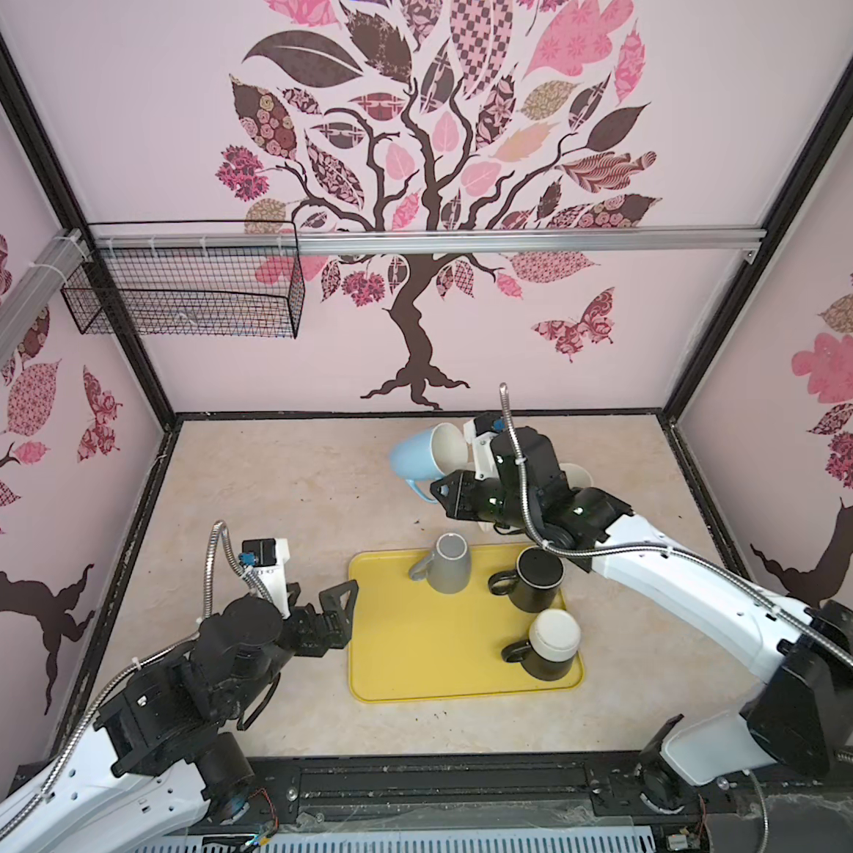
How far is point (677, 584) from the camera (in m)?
0.496
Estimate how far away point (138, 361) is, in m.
1.105
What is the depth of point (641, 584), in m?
0.530
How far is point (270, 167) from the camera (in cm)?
86.0
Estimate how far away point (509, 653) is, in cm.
83.7
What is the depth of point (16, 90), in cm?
74.2
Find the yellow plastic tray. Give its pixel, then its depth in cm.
(409, 637), 91.3 cm
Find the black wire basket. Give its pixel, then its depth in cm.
(173, 272), 96.1 cm
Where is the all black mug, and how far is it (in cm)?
(534, 584), 85.7 cm
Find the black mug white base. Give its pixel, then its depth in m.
(554, 640), 0.792 m
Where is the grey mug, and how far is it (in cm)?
(446, 568), 92.5 cm
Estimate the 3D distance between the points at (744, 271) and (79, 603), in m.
1.345
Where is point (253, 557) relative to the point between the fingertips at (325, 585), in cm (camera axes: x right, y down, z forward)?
-6.4, -5.7, -11.1
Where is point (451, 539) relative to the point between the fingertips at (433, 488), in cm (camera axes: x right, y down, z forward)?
3.7, 9.2, 10.8
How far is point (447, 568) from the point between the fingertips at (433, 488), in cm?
19.9
